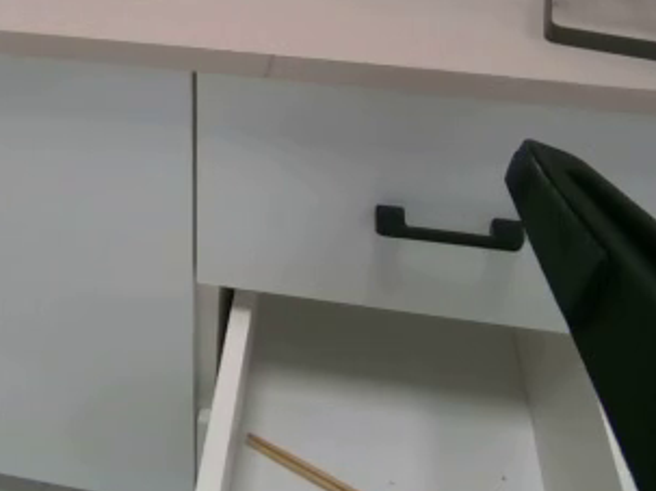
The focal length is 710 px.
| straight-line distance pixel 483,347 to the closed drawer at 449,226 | 308mm |
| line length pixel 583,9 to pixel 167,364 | 460mm |
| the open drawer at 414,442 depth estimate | 728mm |
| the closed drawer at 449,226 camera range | 545mm |
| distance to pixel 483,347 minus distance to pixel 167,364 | 135mm |
